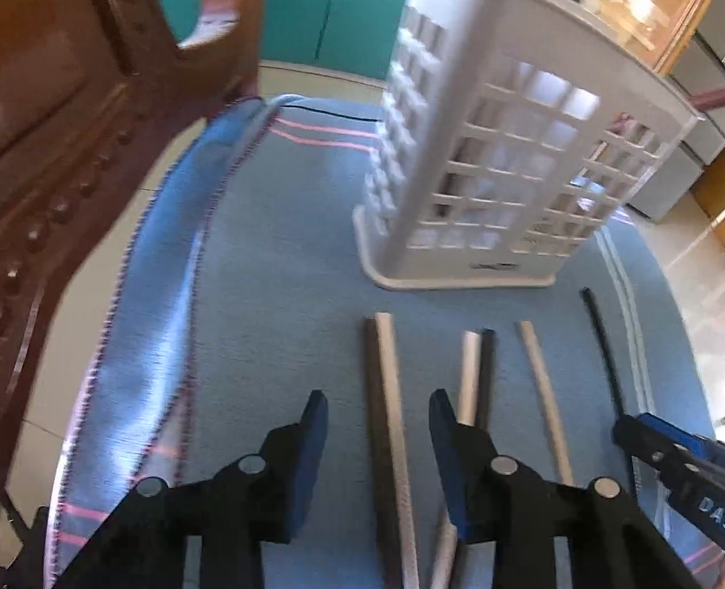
[request] Which one is closer up, the surface at (x=356, y=224) or the surface at (x=426, y=184)? Tell me briefly.
[reply] Closer: the surface at (x=426, y=184)
[request] Which one is closer up, the surface at (x=607, y=255) or the surface at (x=494, y=42)? Tell me briefly.
[reply] Closer: the surface at (x=494, y=42)
[request] Which one is closer up, the surface at (x=612, y=207) or the surface at (x=207, y=537)? Tell me briefly.
[reply] Closer: the surface at (x=207, y=537)
[request] camera to the surface at (x=533, y=288) distance pls
Tell me briefly.
[reply] Roughly 20.9 cm.
[request] Give the 3D distance separating the surface at (x=356, y=224) and the surface at (x=533, y=288). Tell me briefly.
[reply] About 12.0 cm apart.
